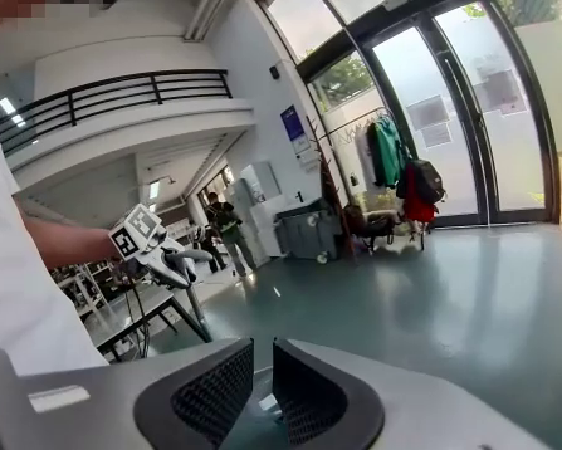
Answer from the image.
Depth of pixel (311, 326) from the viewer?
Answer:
132 centimetres.
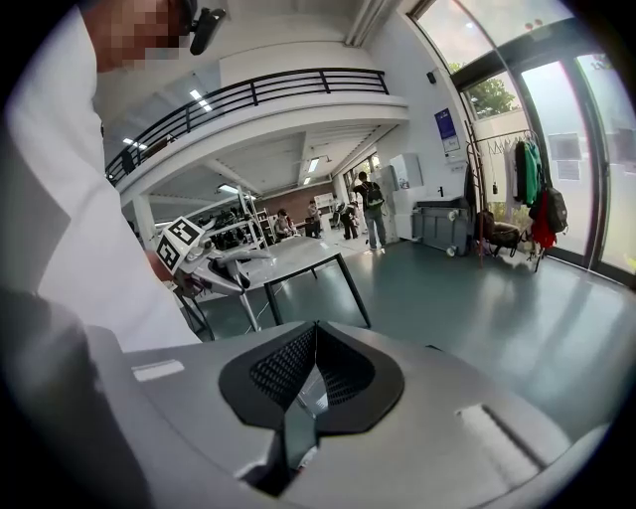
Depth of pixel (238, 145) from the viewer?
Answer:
180 centimetres.
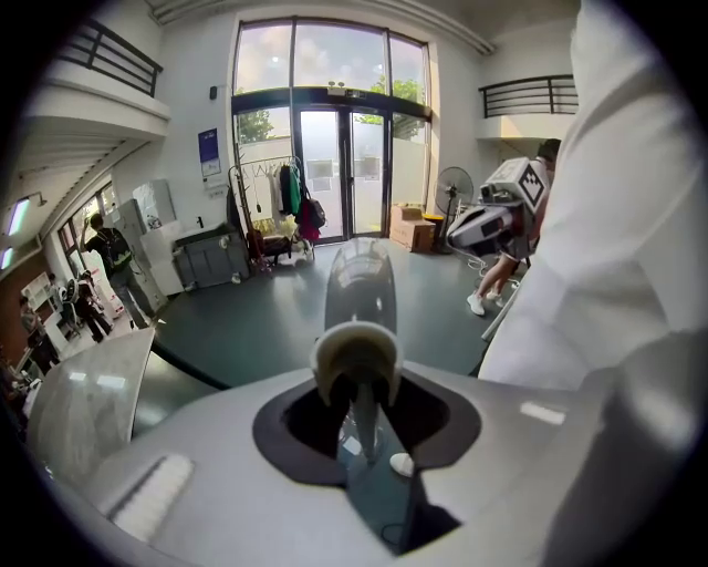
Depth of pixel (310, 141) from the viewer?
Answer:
206 centimetres.
